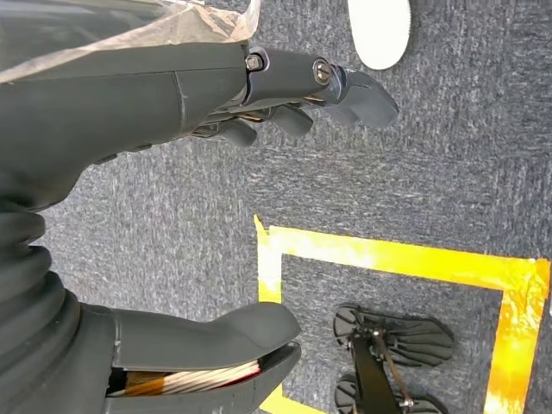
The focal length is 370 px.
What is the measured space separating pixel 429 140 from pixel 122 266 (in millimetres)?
938

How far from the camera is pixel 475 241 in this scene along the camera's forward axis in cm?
62.4

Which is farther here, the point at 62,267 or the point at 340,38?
the point at 62,267

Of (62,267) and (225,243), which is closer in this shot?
(225,243)

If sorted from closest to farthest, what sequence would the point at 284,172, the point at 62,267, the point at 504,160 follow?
the point at 504,160
the point at 284,172
the point at 62,267

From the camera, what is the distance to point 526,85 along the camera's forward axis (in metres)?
0.547

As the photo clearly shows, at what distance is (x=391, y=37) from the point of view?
631mm

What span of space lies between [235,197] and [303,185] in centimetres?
18.0

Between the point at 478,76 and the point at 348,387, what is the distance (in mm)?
668

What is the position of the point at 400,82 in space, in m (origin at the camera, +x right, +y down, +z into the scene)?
(0.219, -0.219, 0.642)

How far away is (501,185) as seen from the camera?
1.931 feet

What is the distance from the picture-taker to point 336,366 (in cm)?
82.2

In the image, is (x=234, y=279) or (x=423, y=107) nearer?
(x=423, y=107)

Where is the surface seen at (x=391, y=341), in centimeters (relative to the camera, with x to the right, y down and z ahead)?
(22.7, 26.6, 71.4)

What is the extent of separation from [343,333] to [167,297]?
540 mm

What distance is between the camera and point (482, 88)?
57.8 centimetres

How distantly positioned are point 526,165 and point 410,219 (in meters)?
0.206

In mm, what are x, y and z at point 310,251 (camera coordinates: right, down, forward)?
(74, 96, 798)

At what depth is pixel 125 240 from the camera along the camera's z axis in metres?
1.116

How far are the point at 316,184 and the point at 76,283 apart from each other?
3.206 feet

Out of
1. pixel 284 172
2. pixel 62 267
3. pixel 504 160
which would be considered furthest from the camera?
pixel 62 267

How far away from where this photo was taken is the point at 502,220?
0.596m

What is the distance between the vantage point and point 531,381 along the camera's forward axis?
618 millimetres
